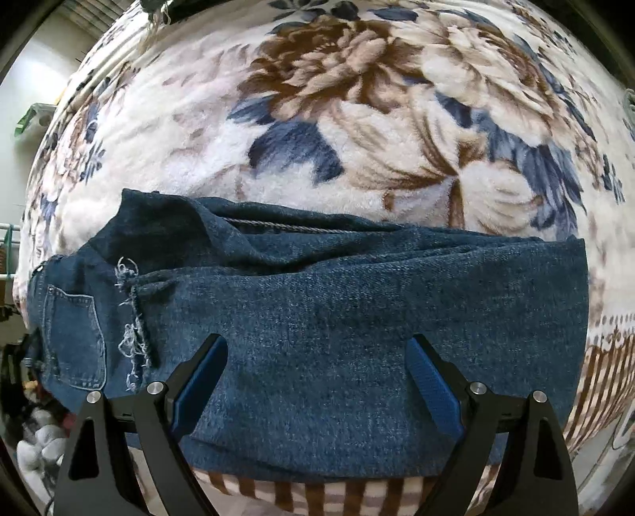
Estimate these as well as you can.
<question>Depth to the dark blue jeans at (318, 318), please. I need it in mm. Roughly is fine. Number only.</question>
<answer>125</answer>
<question>The floral blanket at (357, 119) is how far from the dark blue jeans at (318, 318) (mm)? Roughly is fine. Number only.</question>
<answer>141</answer>
<question>Determine the distance from the surface at (141, 233) to the surface at (145, 161). I need it in mm. Roughly is fine. Number only.</question>
<answer>94</answer>
<question>Compute the depth of the floral blanket at (357, 119) in camera coordinates. I need it in mm. Roughly is fine. Number only.</question>
<answer>151</answer>
<question>Find the distance between the surface at (194, 300) and the surface at (251, 197). I need it in mm. Roughly is fine. Number only.</question>
<answer>79</answer>
